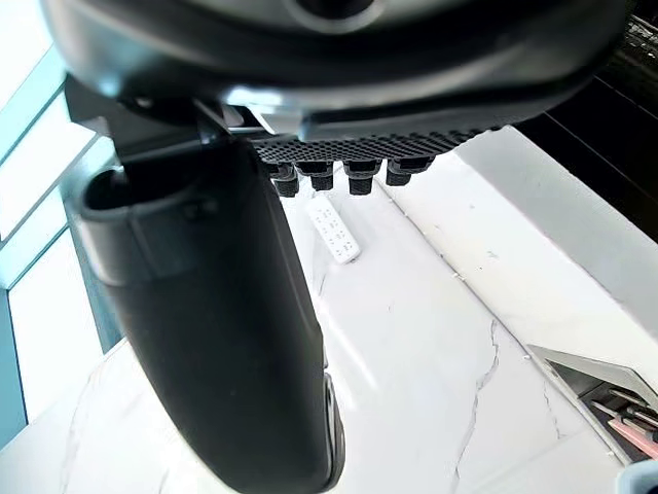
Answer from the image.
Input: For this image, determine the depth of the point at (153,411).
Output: 0.845 m
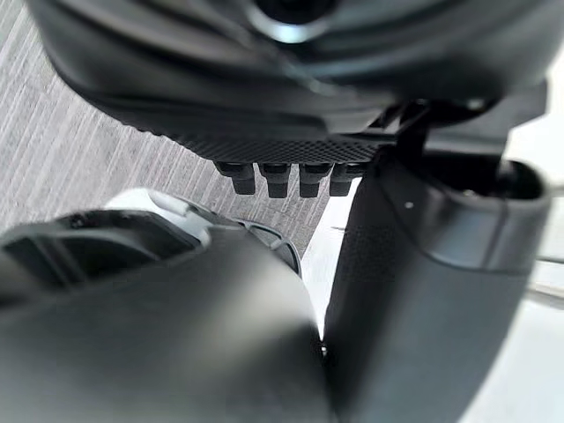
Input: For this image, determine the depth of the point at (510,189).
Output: 0.048 m
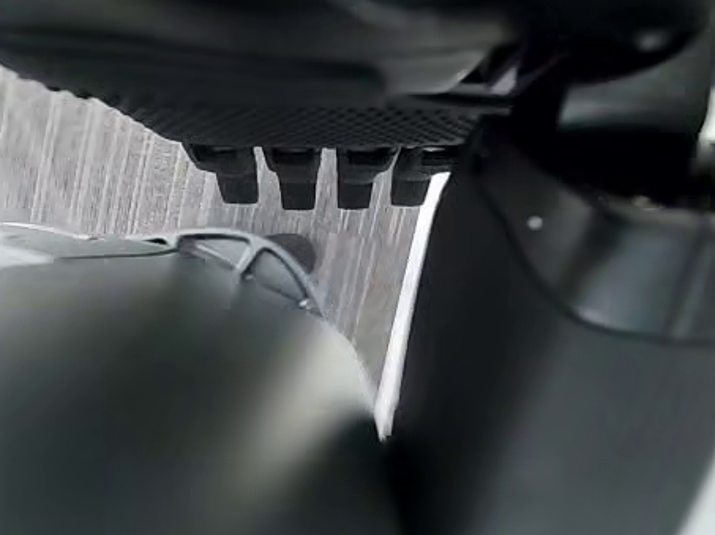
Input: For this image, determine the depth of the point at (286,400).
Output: 0.078 m
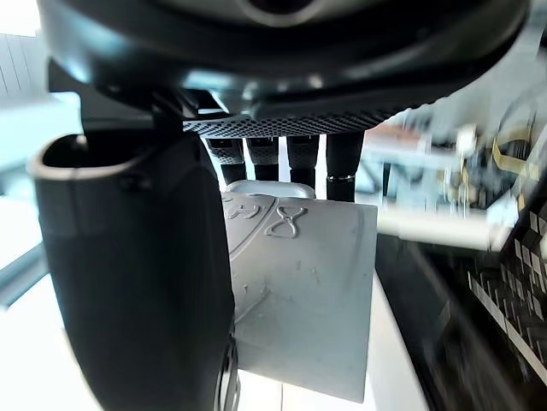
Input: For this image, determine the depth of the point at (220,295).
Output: 0.065 m
